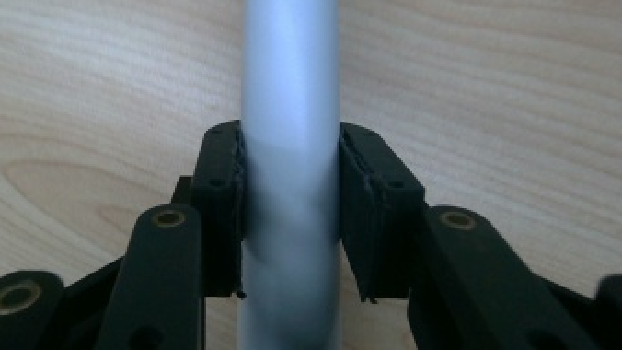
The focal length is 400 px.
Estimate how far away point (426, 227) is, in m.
0.070
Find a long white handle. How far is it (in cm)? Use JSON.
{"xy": [287, 319], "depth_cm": 8.8}
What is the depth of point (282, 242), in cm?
8.8
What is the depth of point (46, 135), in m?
0.146
